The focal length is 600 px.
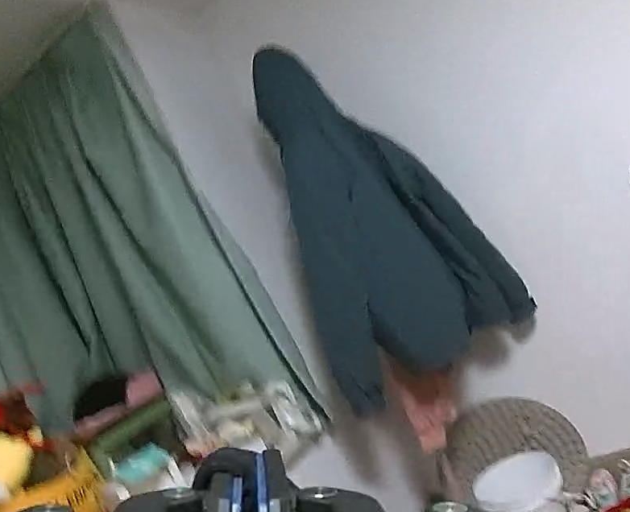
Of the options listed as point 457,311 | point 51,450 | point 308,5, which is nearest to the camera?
point 51,450

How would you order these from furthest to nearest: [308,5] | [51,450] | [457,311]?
[308,5], [457,311], [51,450]

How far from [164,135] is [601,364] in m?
1.386

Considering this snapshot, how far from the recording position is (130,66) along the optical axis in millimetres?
1550

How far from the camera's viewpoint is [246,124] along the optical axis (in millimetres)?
1891

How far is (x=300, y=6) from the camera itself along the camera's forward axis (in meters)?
1.791

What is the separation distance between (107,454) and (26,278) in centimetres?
61.3

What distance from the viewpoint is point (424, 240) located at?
5.014 feet

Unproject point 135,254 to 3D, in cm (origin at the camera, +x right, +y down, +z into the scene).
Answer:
(-49.5, -0.8, 162.7)

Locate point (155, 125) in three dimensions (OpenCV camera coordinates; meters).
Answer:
(-0.416, -0.354, 1.550)

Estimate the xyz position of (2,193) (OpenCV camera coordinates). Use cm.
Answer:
(-97.9, -21.9, 172.3)

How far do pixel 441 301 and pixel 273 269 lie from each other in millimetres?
484

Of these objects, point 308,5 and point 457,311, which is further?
point 308,5

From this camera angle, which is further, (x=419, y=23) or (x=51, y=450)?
(x=419, y=23)

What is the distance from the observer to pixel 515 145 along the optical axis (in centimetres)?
160.3

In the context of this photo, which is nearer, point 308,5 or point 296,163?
point 296,163

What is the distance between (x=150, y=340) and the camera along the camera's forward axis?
5.461ft

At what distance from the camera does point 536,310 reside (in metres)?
1.612

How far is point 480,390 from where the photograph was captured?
1.803 metres

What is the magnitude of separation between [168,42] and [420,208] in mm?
900

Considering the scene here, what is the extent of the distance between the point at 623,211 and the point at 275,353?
1.029 metres

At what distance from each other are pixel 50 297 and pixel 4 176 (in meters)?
0.437

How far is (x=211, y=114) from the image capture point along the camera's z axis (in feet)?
5.745
